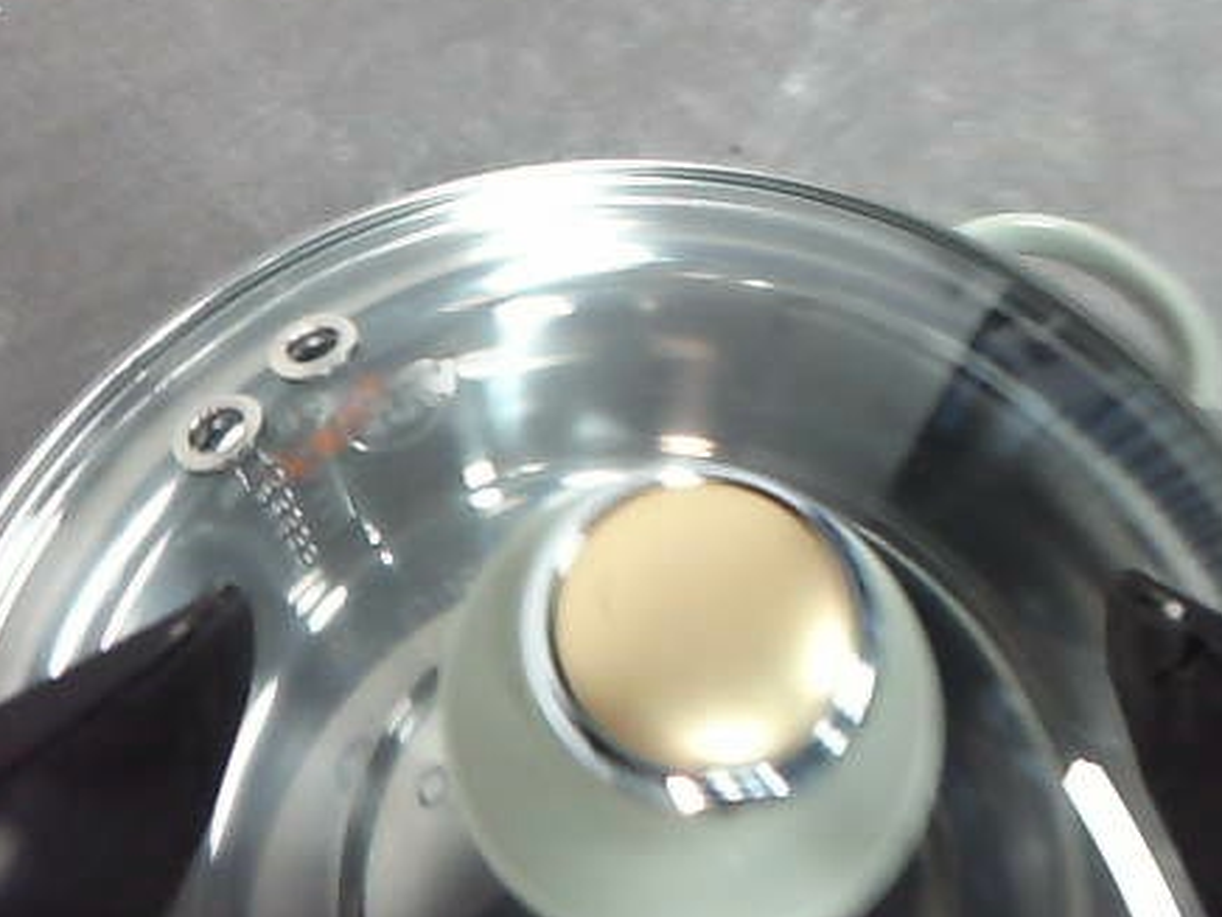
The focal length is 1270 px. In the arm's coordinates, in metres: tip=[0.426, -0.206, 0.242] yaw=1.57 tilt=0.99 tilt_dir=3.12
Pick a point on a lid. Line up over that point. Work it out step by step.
Lid: pixel (606, 391)
Where the gripper would land: (675, 721)
Error right in the image ≈ -0.014 m
Error up in the image ≈ 0.110 m
Image right, in the arm's axes = (cos(yaw), sin(yaw)) = (cos(1.57), sin(1.57)) = (0.001, 1.000)
Image up, in the arm's axes = (-sin(yaw), cos(yaw)) = (-1.000, 0.001)
Move = error right × image right + error up × image up = -0.014 × (0.001, 1.000) + 0.110 × (-1.000, 0.001) = (-0.110, -0.014) m
New position = tip + move = (0.426, -0.206) + (-0.110, -0.014) = (0.316, -0.220) m
Length of the move = √((-0.110)² + (-0.014)²) = 0.111 m
Already lined up (within 0.02 m)? 0.111 ≥ 0.02, so no
